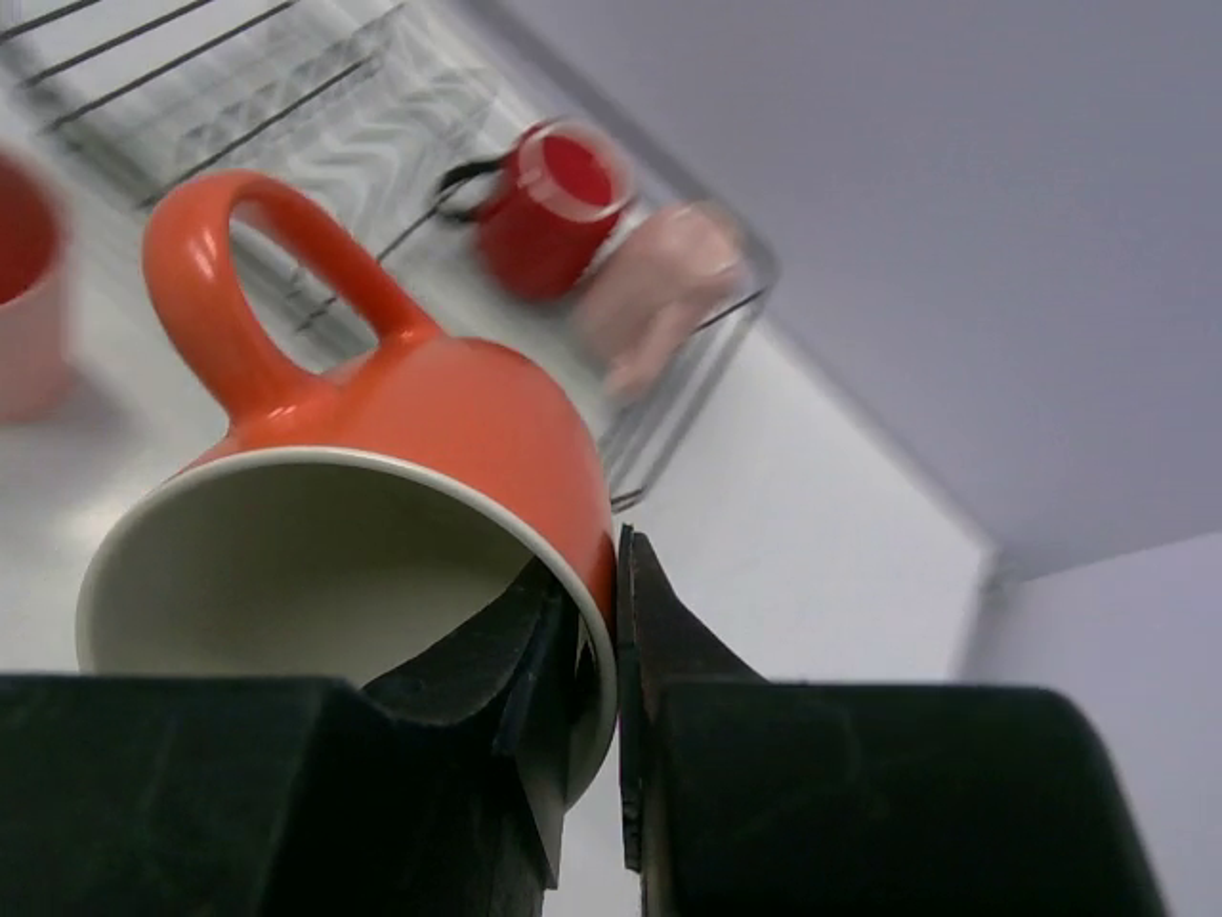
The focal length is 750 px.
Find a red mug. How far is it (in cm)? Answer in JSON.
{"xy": [558, 201], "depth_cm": 46.0}
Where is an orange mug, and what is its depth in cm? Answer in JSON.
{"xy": [375, 495], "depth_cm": 16.3}
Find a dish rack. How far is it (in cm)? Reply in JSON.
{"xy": [350, 100], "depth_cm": 53.8}
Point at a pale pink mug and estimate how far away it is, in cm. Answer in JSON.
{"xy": [35, 373], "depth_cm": 33.4}
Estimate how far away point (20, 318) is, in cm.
28.7
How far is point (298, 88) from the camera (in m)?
0.522
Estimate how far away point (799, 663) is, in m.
0.552
